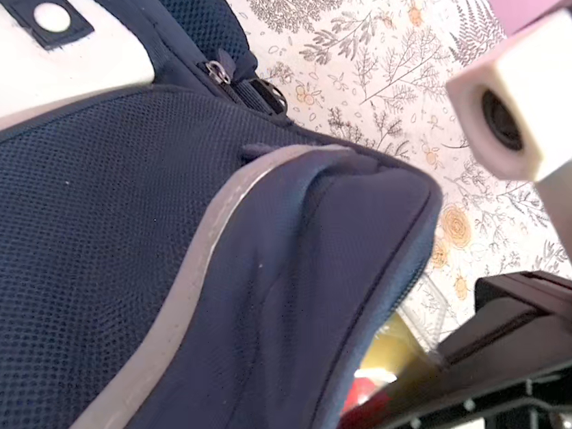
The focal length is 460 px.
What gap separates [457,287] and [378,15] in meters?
0.25

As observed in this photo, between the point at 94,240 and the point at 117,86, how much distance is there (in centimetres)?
7.6

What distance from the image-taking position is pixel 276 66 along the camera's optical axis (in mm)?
375

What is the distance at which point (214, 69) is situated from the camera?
24.5cm

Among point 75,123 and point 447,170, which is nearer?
point 75,123

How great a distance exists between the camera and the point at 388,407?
0.13 meters

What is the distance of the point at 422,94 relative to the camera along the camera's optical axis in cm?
45.7

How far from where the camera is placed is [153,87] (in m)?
0.21

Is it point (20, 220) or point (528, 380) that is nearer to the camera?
point (528, 380)

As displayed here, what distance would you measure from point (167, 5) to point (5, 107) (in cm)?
11.2

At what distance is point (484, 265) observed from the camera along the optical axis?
0.43 m

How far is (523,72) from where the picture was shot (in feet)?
0.34

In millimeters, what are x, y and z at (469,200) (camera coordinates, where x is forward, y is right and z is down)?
(449, 181, -10)

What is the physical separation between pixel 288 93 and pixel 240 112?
0.16m

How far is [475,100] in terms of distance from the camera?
0.11m

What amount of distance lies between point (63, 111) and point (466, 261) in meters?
0.36

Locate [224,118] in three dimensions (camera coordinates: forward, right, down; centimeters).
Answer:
(21.3, -2.7, -3.9)

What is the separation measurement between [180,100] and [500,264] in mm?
364

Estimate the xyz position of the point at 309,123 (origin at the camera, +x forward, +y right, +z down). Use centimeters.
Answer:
(37.4, 1.9, -6.5)

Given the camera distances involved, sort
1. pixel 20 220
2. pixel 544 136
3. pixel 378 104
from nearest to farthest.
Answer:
pixel 544 136 < pixel 20 220 < pixel 378 104

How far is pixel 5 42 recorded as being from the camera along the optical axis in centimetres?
19.3

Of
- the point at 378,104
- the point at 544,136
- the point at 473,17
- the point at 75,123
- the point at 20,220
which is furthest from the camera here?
the point at 473,17

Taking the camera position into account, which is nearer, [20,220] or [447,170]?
[20,220]
